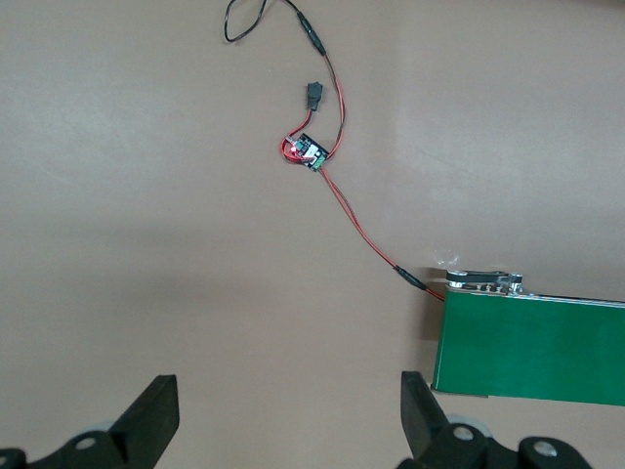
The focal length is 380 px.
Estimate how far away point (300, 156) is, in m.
0.550
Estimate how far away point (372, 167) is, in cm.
56.7
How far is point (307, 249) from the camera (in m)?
0.582
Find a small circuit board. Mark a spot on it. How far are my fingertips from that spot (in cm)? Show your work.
Where the fingertips would meet: at (291, 381), depth ≈ 16.4 cm
Small circuit board: at (307, 149), depth ≈ 54.9 cm
Forward = object depth - fingertip depth = 54.9 - 16.4 = 38.5 cm
Right of the fingertips ≈ -0.2 cm
Down from the fingertips ≈ -19.2 cm
Distance = sqrt(forward^2 + right^2 + down^2) = sqrt(38.5^2 + (-0.2)^2 + (-19.2)^2) = 43.0 cm
